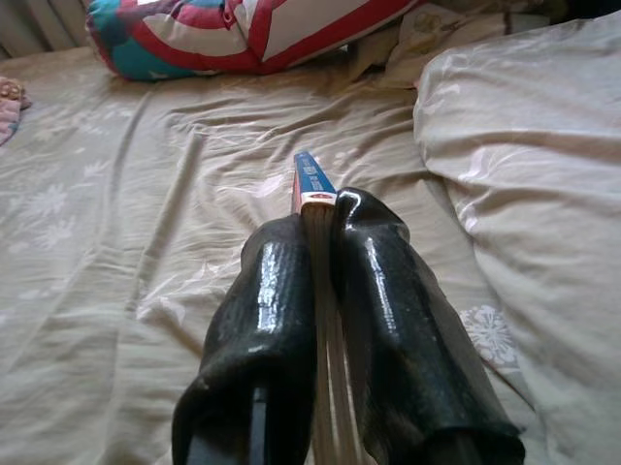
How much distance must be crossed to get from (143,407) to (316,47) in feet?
2.414

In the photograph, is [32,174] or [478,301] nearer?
[478,301]

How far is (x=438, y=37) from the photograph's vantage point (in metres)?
0.739

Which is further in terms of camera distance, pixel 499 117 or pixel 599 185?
pixel 499 117

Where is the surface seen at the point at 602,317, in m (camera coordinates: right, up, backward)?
(0.197, -0.058, -0.255)

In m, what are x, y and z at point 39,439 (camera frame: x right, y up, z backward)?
(-0.243, -0.191, -0.355)

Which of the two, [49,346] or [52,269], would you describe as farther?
[52,269]

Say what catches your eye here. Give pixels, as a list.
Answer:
- book [312, 184]

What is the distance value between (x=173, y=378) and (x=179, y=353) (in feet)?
0.089

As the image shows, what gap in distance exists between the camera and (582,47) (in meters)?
0.508

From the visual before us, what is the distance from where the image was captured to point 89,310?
459mm

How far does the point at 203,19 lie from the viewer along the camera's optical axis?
86.8 centimetres

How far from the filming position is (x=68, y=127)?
0.887 m

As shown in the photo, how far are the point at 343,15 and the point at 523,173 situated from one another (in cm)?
52.0

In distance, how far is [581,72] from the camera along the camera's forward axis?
0.468m

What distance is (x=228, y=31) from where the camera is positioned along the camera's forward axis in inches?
33.68

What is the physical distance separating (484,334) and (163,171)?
56.3cm

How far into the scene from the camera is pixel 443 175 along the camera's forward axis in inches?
18.61
